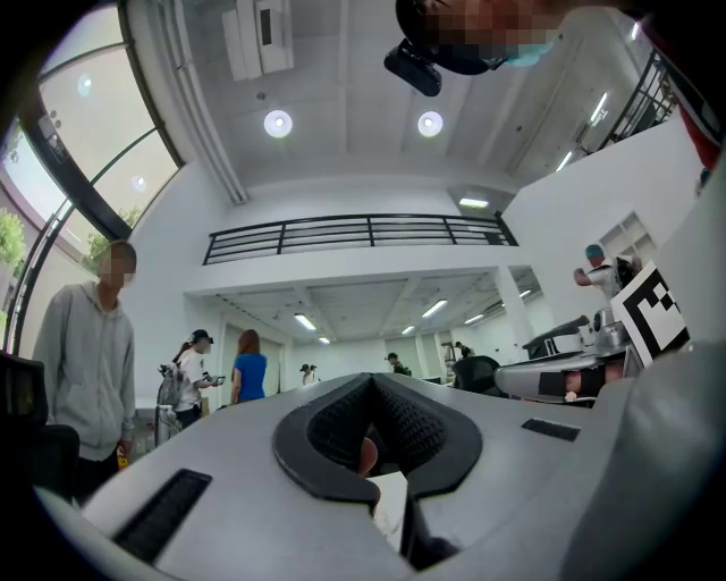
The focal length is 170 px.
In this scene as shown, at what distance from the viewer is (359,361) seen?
18.817ft

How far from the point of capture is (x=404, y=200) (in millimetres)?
3293

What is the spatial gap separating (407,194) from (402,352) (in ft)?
16.457

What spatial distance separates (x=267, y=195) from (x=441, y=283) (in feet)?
13.677

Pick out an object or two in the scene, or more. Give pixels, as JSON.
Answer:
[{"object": "grey hoodie", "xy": [85, 363]}]

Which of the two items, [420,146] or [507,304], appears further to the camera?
[420,146]

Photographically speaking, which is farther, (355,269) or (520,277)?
(520,277)

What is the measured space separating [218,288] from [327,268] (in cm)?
167.4

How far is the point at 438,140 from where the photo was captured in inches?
136.45

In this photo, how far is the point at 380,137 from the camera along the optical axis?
3366 mm

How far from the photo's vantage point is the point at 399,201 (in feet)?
10.718

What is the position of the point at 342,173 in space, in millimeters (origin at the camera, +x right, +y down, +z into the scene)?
(-545, -2534, 3291)

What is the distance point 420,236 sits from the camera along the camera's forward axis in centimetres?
283.3

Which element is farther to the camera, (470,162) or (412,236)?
(470,162)

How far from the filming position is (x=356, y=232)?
108.30 inches

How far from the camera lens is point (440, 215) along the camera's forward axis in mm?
3000

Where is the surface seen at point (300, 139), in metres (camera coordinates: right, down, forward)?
(-1.531, -3.442, 3.022)

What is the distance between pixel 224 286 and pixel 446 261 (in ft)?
10.673
